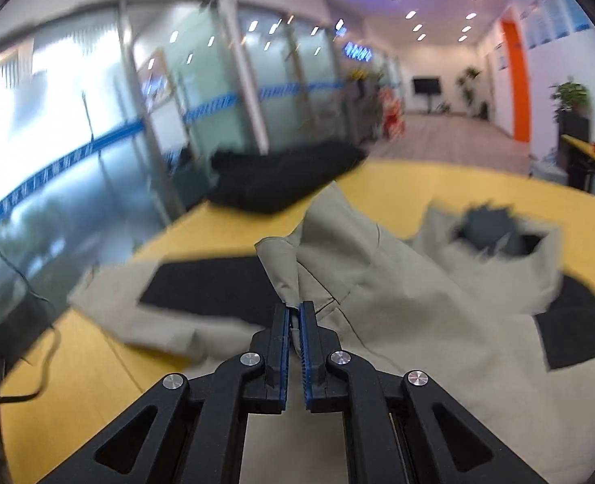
Depth comparison of the surface at (394, 393) and the surface at (264, 193): the farther is the surface at (264, 193).
Taking depth into account, the surface at (243, 157) and the surface at (232, 184) are 13cm apart.
Measured from the camera, the surface at (232, 184) is 50cm away.
The picture puts the surface at (466, 331) at a depth of 17cm.
